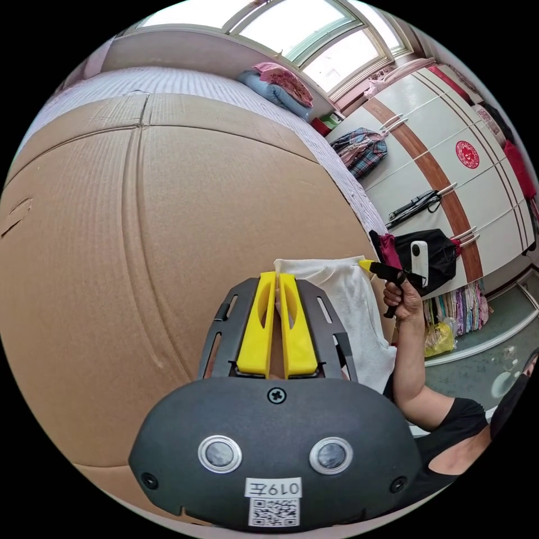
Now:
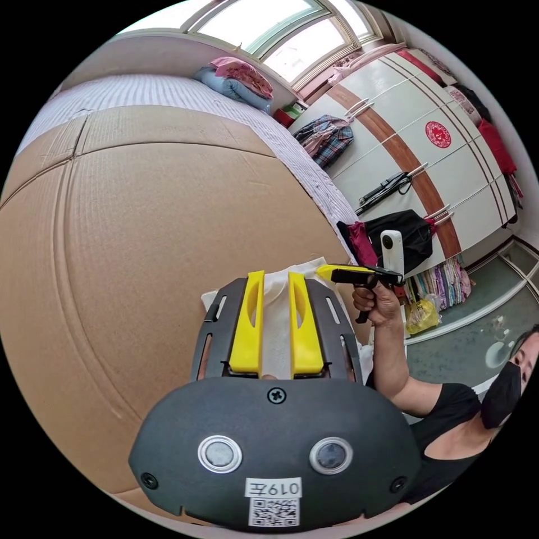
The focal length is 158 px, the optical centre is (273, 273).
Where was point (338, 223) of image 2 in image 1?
[371, 232]
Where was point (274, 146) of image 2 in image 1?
[316, 153]
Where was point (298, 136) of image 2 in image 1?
[335, 146]
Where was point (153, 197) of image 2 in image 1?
[225, 175]
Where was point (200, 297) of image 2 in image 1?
[265, 263]
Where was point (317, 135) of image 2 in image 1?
[353, 146]
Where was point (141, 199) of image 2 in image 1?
[215, 173]
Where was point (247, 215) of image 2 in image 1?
[301, 207]
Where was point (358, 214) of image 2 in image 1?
[388, 228]
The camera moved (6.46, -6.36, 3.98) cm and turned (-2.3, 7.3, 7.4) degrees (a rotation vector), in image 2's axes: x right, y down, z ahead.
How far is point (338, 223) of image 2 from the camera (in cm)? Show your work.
Match in image 1: (371, 232)
Lens distortion: too large to triangulate
Estimated depth ≈ 86.4 cm
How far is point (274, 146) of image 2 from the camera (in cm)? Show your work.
Match in image 1: (316, 153)
Lens distortion: too large to triangulate
Estimated depth ≈ 87.9 cm
